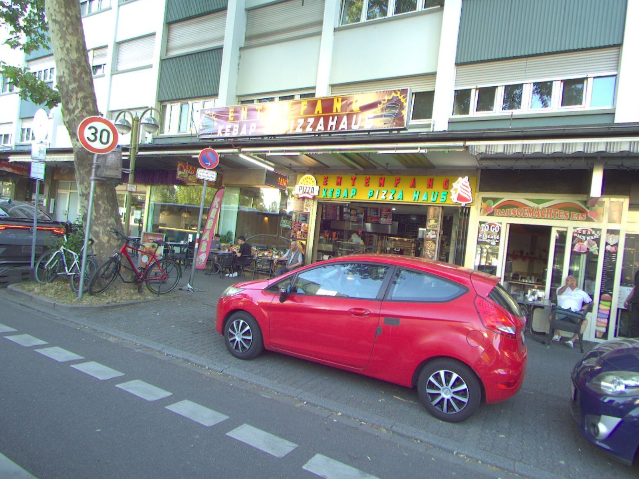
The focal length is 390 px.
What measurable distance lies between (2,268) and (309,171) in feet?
24.1

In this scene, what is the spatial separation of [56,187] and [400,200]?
17.1 metres

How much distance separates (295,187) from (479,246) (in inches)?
208

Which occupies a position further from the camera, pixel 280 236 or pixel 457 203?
pixel 280 236

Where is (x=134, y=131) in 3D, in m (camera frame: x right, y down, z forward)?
(-4.79, -2.68, 10.34)

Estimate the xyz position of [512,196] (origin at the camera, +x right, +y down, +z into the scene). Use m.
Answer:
(4.29, -0.92, 8.75)

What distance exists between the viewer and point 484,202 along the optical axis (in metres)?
9.05

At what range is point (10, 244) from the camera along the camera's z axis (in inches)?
319

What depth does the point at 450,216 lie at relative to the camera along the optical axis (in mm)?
14377

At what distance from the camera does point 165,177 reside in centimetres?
1449

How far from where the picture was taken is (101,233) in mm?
7243

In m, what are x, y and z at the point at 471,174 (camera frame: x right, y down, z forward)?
(3.57, -1.47, 9.24)

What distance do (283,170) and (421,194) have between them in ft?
14.3

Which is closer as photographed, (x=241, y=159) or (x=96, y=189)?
(x=96, y=189)

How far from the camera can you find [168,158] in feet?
41.8

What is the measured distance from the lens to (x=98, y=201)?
6981 millimetres

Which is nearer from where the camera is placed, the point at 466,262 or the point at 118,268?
the point at 118,268

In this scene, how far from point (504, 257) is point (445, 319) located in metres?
5.79

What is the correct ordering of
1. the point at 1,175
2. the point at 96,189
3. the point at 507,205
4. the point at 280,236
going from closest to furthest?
the point at 96,189 → the point at 507,205 → the point at 280,236 → the point at 1,175

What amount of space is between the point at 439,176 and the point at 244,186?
616 cm

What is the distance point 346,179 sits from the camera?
10818 mm

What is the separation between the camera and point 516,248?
13.0 meters

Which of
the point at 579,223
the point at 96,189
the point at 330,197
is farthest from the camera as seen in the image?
the point at 330,197
